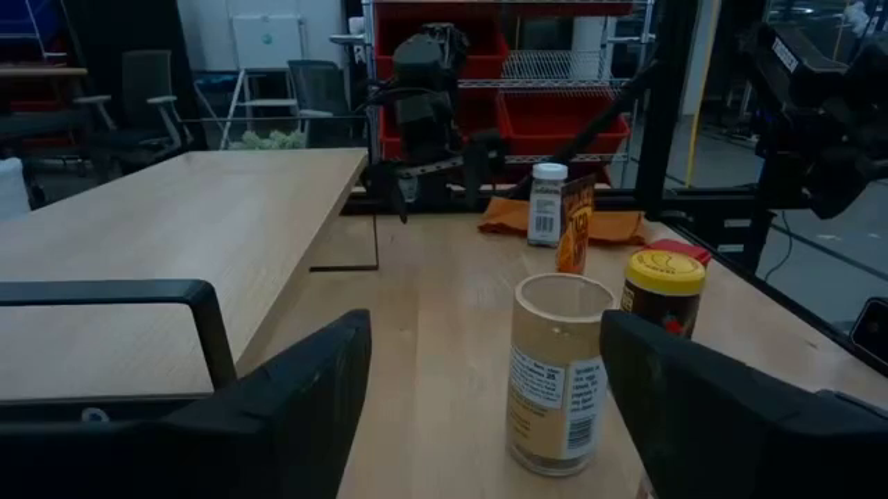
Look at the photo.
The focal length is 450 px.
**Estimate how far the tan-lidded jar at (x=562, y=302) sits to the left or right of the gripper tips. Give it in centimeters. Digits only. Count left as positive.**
-6.0

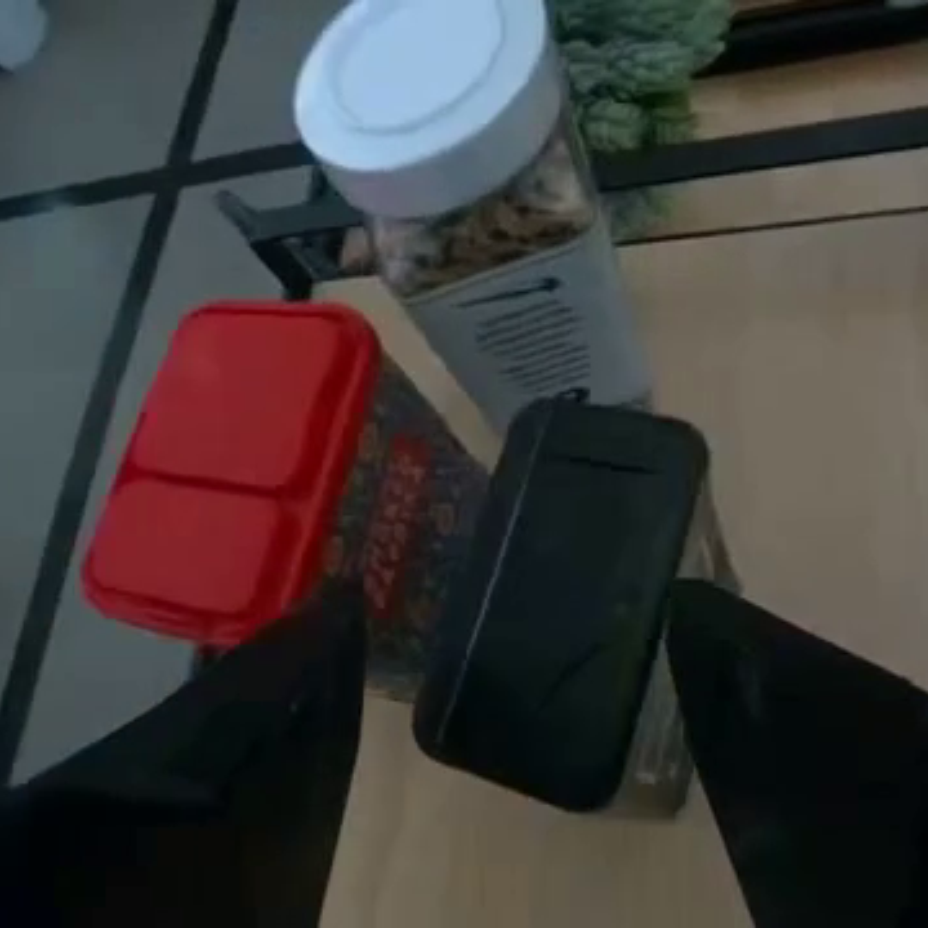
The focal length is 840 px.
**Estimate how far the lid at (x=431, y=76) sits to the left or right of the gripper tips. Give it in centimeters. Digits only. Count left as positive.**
+1.3

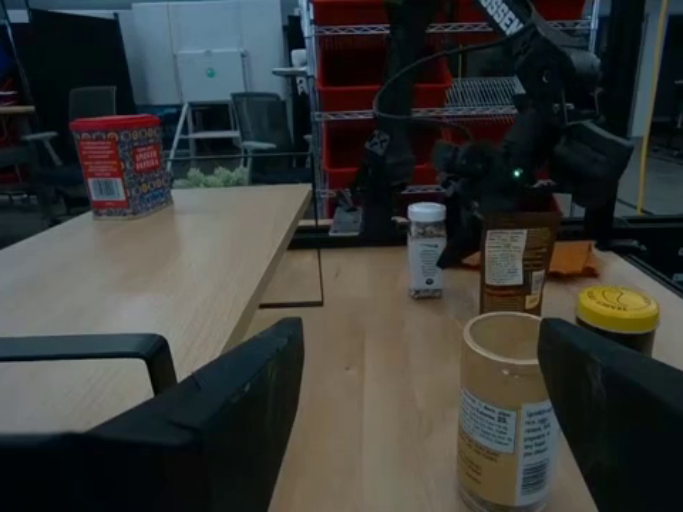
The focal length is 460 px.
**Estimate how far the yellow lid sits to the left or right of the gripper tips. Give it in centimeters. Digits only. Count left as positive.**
-13.9

